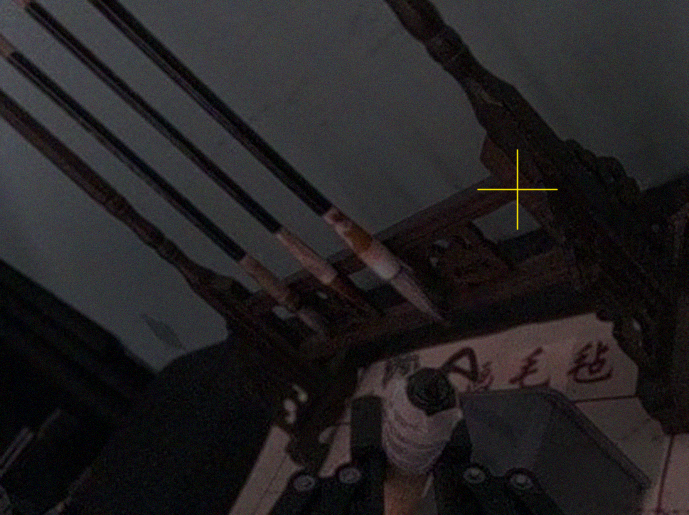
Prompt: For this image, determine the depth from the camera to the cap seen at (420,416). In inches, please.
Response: about 5.7 inches

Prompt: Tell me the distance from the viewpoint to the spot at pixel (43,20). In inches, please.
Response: about 11.6 inches

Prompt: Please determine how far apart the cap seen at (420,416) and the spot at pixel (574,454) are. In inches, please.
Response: about 4.2 inches

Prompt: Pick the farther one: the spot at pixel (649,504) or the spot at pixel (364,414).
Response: the spot at pixel (649,504)

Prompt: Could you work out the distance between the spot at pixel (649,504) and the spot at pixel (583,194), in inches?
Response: about 4.5 inches

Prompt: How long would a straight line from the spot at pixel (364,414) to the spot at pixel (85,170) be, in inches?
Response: about 11.5 inches

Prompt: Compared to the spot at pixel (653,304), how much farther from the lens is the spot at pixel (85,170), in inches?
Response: about 5.3 inches

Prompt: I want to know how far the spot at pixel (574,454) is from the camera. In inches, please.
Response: about 8.9 inches

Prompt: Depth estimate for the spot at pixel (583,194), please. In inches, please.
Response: about 9.7 inches

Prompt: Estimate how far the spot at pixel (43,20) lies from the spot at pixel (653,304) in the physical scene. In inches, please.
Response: about 11.4 inches

